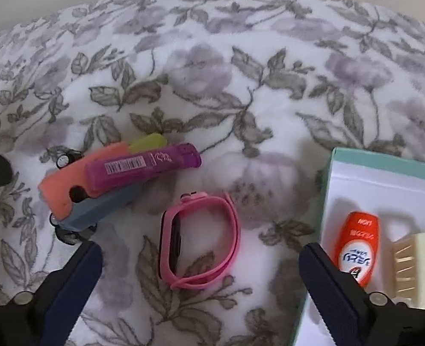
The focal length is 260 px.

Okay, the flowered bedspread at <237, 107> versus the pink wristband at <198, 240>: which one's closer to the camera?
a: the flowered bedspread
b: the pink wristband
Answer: b
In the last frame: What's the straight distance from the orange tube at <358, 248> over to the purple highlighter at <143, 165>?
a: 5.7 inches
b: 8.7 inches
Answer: a
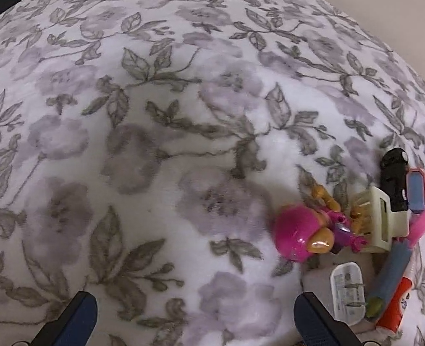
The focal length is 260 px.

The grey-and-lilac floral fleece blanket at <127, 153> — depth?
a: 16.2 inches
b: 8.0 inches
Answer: b
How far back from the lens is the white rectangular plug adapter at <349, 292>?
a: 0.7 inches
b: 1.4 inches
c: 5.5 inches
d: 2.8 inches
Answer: c
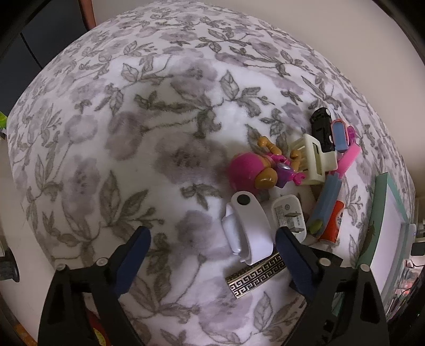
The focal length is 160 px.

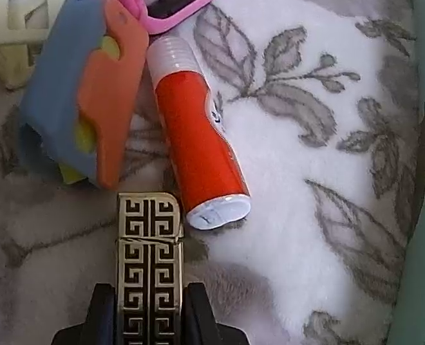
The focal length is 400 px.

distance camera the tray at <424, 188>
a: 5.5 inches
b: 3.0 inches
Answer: a
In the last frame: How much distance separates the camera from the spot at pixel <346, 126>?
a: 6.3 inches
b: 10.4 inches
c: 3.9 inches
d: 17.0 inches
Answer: a
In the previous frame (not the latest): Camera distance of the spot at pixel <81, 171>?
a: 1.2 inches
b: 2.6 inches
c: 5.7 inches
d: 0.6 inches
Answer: c
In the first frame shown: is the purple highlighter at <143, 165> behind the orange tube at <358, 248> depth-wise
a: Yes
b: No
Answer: a
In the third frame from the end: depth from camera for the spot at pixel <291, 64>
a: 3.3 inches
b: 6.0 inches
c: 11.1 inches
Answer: c
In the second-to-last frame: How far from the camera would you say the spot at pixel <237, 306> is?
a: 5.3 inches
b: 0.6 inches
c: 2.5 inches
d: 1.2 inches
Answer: a
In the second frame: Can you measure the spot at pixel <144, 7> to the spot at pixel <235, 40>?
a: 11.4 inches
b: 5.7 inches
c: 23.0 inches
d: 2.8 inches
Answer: b
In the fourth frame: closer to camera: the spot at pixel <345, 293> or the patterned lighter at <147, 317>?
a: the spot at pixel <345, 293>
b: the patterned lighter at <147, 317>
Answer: b
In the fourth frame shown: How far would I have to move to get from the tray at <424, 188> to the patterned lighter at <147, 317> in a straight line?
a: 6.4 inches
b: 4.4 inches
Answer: b
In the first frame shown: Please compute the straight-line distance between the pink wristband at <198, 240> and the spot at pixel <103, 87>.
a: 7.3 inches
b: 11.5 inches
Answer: a
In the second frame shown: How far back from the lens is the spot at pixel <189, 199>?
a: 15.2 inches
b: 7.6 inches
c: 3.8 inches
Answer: b
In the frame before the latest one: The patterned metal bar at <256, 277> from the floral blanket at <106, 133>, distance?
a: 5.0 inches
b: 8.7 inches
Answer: b
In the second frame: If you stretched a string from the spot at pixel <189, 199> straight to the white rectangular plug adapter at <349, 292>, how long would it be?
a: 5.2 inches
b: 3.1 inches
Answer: a
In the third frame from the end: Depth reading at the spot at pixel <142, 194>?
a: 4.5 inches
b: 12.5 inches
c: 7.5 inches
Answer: c
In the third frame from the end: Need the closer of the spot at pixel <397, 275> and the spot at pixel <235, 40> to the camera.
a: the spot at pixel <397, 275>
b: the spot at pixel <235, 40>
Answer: a
